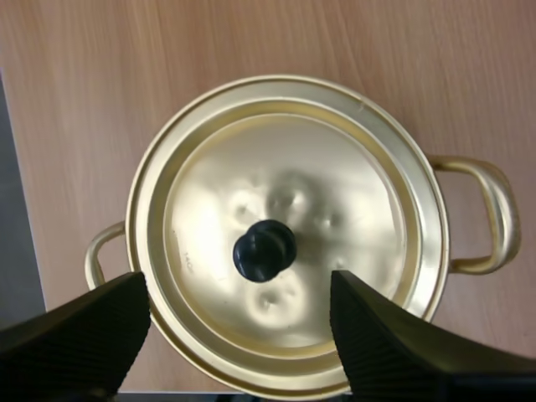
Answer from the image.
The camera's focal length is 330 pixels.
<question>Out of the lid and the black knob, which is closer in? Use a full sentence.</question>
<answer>Between the lid and the black knob, the one more in the foreground is the black knob.</answer>
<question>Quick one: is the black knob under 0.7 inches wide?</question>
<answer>Nope.</answer>
